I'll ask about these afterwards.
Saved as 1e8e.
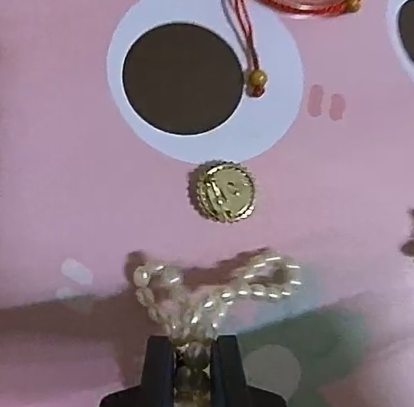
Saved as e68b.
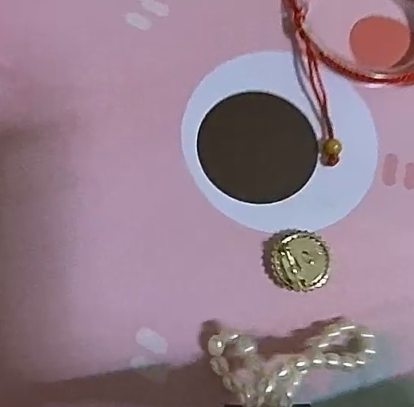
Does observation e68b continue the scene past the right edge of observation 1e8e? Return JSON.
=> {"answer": "no"}
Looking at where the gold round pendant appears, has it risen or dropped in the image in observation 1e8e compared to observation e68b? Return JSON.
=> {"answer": "risen"}
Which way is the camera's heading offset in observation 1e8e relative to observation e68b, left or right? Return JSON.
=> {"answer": "right"}
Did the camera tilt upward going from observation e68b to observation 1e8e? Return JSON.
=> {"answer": "no"}
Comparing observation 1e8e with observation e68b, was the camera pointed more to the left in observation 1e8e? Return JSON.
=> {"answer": "no"}
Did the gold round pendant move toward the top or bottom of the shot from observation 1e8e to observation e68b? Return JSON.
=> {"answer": "bottom"}
